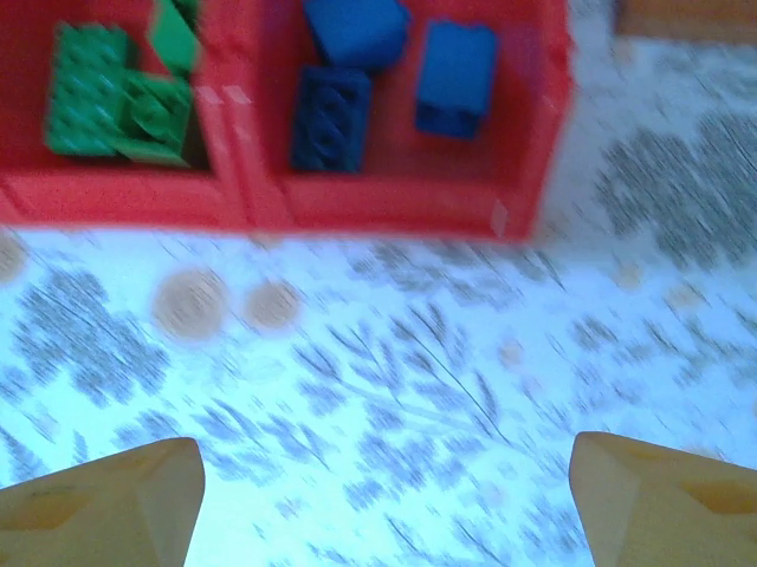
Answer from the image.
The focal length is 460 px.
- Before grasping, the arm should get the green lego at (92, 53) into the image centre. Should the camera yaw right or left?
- Left
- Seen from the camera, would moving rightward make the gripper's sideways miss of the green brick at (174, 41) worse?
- Yes
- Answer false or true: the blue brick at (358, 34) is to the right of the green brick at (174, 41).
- True
